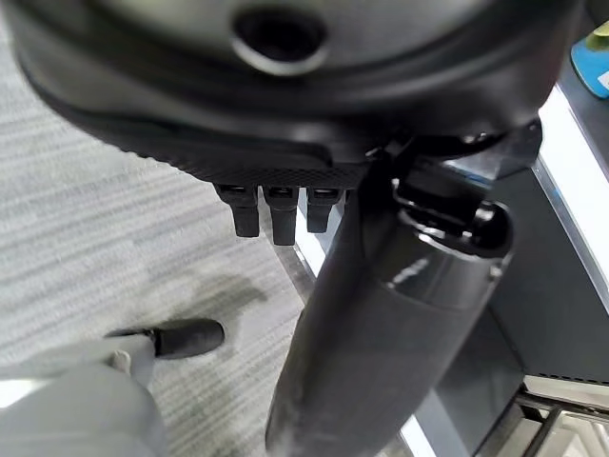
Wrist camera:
### Distance of the spot at pixel (120,286) from the lens in millimeters? Spell it out.
five hundred fifty-one millimetres

### Calculate the distance from the spot at pixel (228,287) to the spot at pixel (89,185). (Unit: millimeters) Spell it out.
three hundred thirty-four millimetres

### Along the viewing direction, how far away is the spot at pixel (25,285) in millimeters? Spell it out.
four hundred ninety-seven millimetres

